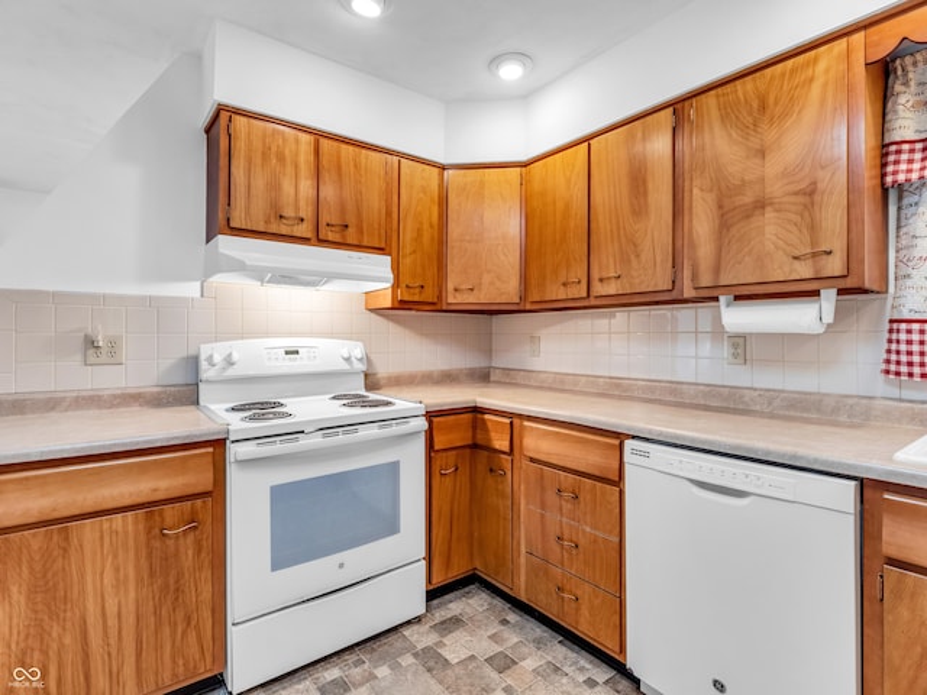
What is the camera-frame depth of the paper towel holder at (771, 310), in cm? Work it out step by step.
Opposite edges: (720, 317), (835, 310)
Physical size across the view: about 35.3 cm
Size in pixels = sqrt((835 - 720)^2 + (317 - 310)^2) = 115 px
Focal length: about 470 px
Depth = focal length * physical size / size in pixels = 470 * 35.3 / 115 = 144.3 cm
